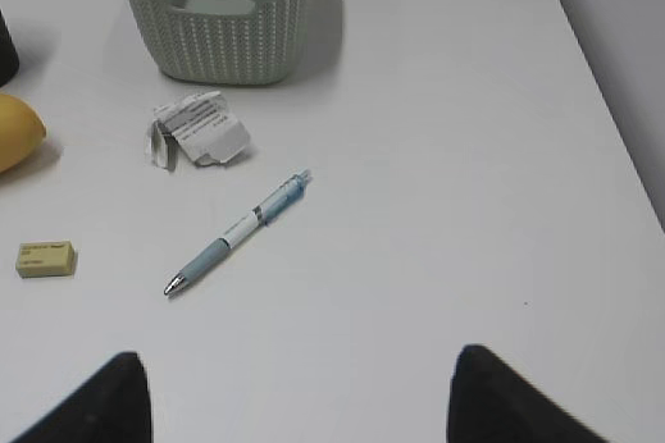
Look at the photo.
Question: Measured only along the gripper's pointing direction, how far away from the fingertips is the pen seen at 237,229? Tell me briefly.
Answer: Around 0.300 m forward.

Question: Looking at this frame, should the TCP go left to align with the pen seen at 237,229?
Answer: yes

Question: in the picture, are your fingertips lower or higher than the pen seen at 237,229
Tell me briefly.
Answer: In the picture, the fingertips appear lower than the pen seen at 237,229.

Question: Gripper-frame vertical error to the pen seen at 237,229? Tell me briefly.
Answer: It's 0.080 m down in the gripper's frame.

